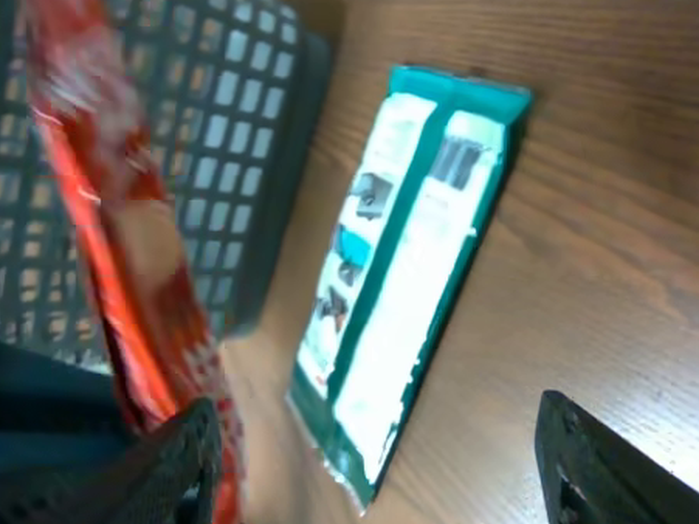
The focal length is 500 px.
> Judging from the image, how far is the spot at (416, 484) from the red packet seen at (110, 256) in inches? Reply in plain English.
The distance of the spot at (416, 484) from the red packet seen at (110, 256) is about 11.8 inches.
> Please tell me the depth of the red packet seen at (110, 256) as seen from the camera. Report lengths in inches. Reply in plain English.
Looking through the camera, the red packet seen at (110, 256) is about 3.5 inches away.
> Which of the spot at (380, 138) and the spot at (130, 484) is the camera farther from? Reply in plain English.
Out of the spot at (380, 138) and the spot at (130, 484), the one further from the camera is the spot at (380, 138).
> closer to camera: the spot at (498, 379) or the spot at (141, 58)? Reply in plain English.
Of the spot at (498, 379) and the spot at (141, 58), the shallower in depth is the spot at (498, 379).
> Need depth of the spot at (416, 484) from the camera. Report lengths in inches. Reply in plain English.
From where the picture was taken, the spot at (416, 484) is about 13.2 inches away.
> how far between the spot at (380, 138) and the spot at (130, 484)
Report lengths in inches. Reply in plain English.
The spot at (380, 138) and the spot at (130, 484) are 13.3 inches apart.
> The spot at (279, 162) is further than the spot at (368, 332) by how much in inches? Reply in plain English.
The spot at (279, 162) is farther from the camera than the spot at (368, 332) by 4.3 inches.
